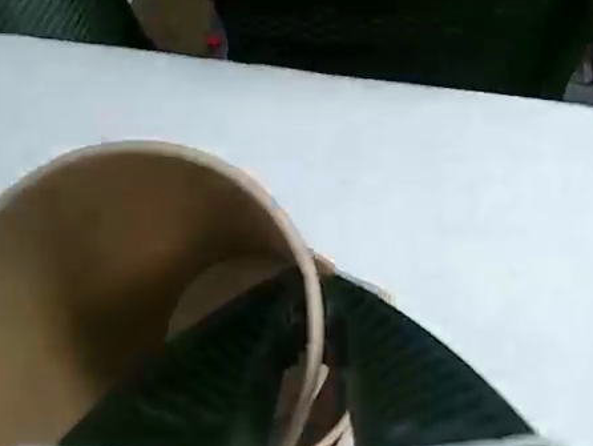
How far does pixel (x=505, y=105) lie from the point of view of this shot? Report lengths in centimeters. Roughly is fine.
42 centimeters

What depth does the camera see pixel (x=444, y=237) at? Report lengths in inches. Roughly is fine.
15 inches

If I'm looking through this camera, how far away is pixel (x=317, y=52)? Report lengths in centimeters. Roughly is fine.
67 centimeters

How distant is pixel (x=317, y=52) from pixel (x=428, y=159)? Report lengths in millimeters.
311 millimeters

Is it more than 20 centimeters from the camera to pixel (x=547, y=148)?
yes

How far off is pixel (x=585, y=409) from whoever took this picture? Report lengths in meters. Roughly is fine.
0.32 meters

